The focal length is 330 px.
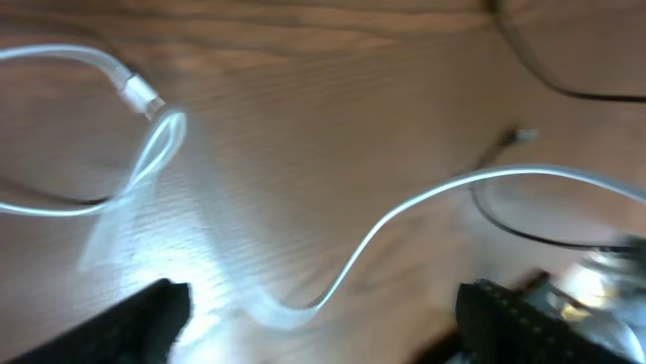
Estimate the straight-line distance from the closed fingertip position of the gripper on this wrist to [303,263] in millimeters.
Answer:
201

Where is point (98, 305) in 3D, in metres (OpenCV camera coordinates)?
(-0.151, 0.082, 0.216)

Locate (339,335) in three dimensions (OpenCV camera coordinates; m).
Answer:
(0.015, 0.158, 0.340)

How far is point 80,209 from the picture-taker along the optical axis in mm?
197

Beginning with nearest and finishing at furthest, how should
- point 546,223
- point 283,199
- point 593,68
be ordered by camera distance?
point 283,199 → point 593,68 → point 546,223

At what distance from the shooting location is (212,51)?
0.211 metres

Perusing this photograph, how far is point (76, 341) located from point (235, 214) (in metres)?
0.188

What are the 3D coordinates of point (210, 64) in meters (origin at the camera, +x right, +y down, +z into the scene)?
(-0.074, -0.077, 0.212)

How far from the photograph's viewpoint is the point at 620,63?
49.5cm

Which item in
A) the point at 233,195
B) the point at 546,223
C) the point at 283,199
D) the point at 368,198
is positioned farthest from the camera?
the point at 546,223

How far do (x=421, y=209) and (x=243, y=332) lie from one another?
21.2 centimetres

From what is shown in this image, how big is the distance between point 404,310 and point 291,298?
0.158m

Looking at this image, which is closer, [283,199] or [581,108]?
[283,199]

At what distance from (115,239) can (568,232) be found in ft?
2.165

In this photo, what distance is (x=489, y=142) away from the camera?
38.1 cm

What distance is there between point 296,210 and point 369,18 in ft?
0.545

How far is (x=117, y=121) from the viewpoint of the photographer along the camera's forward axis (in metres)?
0.194

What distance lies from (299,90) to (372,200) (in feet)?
0.417

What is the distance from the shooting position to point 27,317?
0.649 ft

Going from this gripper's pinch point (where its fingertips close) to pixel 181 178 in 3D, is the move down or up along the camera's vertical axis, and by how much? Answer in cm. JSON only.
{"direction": "up", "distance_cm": 3.6}

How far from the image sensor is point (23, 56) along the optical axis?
0.167m

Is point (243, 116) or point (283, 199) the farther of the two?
point (283, 199)

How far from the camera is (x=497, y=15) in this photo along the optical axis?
33.4 cm

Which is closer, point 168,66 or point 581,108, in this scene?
point 168,66

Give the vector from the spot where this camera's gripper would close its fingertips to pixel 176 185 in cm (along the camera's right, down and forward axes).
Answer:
(-10.0, -3.2, 12.6)

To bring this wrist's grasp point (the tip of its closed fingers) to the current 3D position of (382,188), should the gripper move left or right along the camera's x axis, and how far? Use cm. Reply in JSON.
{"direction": "right", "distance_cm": 5.5}

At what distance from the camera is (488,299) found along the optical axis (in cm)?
8.9
